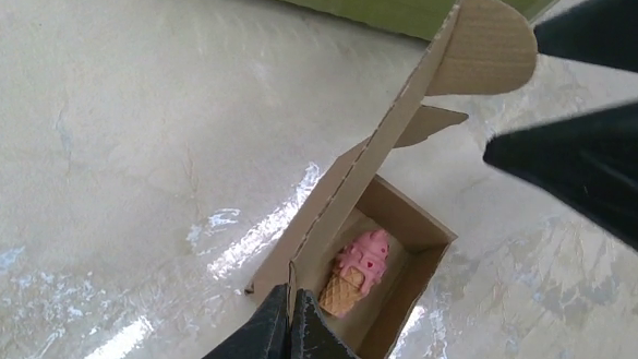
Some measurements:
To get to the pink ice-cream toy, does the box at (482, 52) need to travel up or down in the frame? Down.
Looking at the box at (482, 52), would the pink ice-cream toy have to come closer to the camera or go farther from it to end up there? Closer.
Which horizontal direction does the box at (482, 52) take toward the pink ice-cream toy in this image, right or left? Left.
